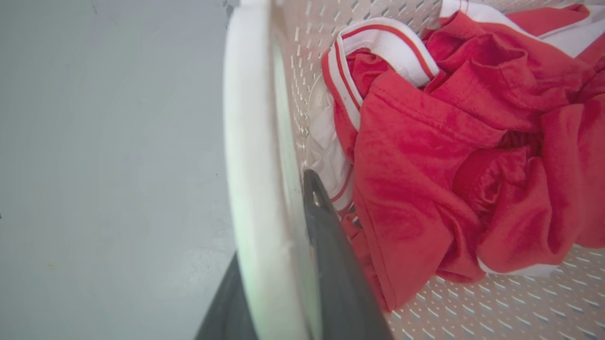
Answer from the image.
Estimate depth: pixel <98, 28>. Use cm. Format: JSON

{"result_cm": 24.6}

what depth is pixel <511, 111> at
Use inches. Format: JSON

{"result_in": 6.0}

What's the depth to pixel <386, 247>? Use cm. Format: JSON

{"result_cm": 14.9}

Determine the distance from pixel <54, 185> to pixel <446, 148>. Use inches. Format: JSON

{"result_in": 15.7}

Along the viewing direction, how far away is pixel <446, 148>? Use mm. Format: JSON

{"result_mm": 161}

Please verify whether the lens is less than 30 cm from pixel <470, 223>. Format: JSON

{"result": true}

